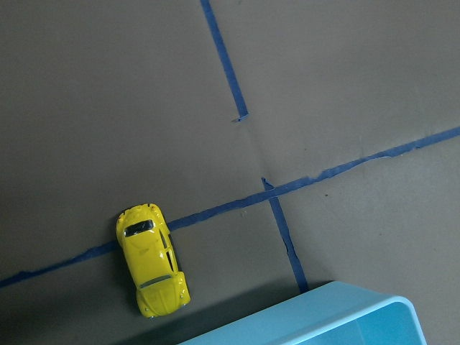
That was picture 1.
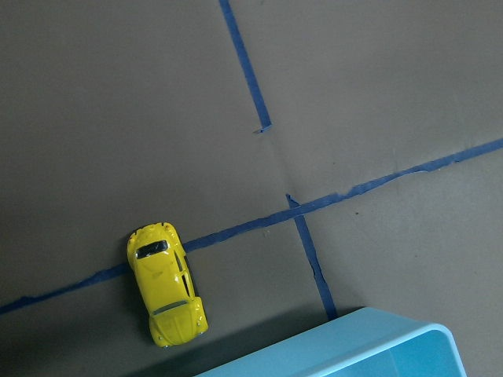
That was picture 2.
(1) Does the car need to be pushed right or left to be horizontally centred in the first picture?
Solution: Right.
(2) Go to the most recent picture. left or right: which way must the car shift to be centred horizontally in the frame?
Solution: Right.
